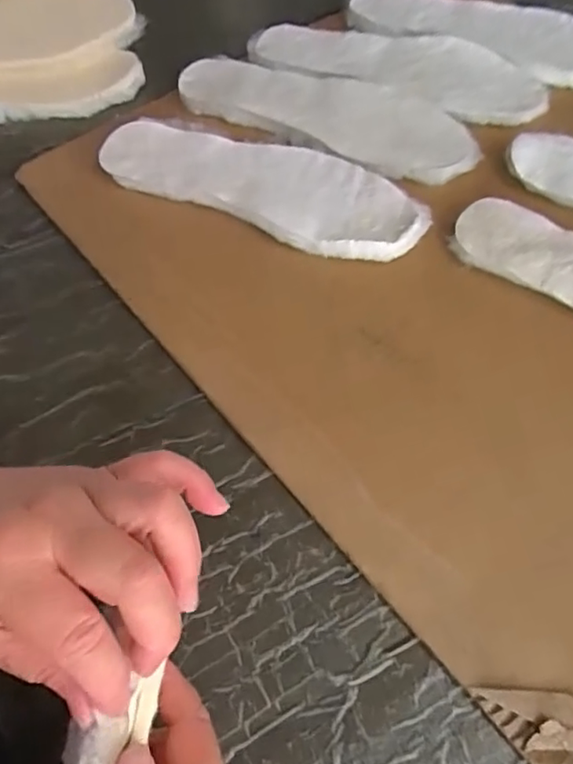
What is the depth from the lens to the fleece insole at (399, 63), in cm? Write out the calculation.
Opposite edges: (265, 29), (548, 108)
True size parallel to the image plane ~ 28.9 cm
Size in the image = sqrt((548 - 265)**2 + (108 - 29)**2) = 294 px
Focal length ~ 580 px
Depth = focal length * true size / size in the image = 580 * 28.9 / 294 = 57.0 cm
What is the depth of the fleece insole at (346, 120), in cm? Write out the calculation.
Opposite edges: (189, 66), (478, 163)
True size parallel to the image plane ~ 28.0 cm
Size in the image = sqrt((478 - 189)**2 + (163 - 66)**2) = 305 px
Depth = focal length * true size / size in the image = 580 * 28.0 / 305 = 53.2 cm
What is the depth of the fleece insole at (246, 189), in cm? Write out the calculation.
Opposite edges: (115, 129), (419, 240)
True size parallel to the image plane ~ 27.6 cm
Size in the image = sqrt((419 - 115)**2 + (240 - 129)**2) = 324 px
Depth = focal length * true size / size in the image = 580 * 27.6 / 324 = 49.4 cm
